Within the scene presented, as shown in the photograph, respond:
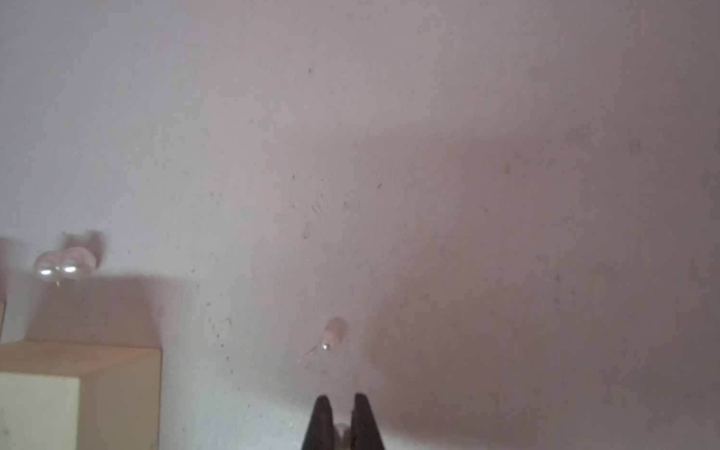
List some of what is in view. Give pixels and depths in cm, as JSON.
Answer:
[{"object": "closed cream box", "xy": [28, 422], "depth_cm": 9.6}]

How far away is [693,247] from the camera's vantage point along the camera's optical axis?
0.351 ft

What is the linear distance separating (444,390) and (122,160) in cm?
16.2

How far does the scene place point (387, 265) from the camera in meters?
0.120

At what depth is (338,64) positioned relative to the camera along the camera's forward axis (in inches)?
5.17

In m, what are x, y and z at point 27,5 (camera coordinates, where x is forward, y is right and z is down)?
(0.161, -0.178, -0.110)

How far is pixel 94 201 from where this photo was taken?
14.1 cm

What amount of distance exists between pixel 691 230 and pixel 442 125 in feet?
0.272

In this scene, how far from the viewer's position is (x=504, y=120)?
120 millimetres

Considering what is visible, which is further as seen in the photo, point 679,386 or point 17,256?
point 17,256

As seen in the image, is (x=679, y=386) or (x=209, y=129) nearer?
(x=679, y=386)

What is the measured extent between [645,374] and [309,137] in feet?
0.441

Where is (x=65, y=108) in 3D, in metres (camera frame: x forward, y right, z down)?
(0.149, -0.145, -0.054)

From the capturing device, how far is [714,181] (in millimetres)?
108

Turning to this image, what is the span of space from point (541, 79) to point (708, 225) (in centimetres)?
6.6

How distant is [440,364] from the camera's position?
114 mm

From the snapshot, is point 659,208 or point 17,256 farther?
point 17,256

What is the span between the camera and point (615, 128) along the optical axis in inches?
4.50
